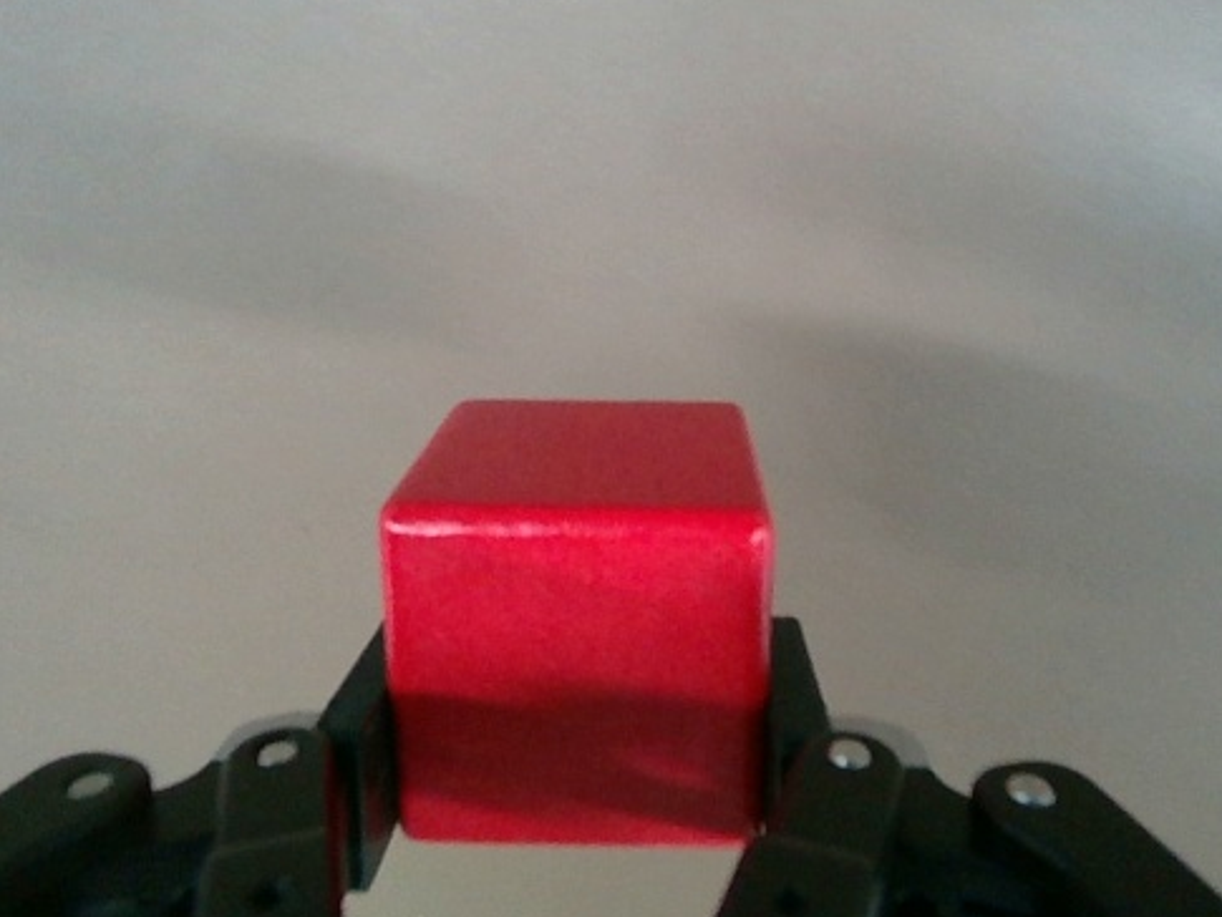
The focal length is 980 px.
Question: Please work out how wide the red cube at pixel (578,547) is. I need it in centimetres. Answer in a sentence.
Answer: Side to side, the width of the red cube at pixel (578,547) is about 4.8 centimetres.

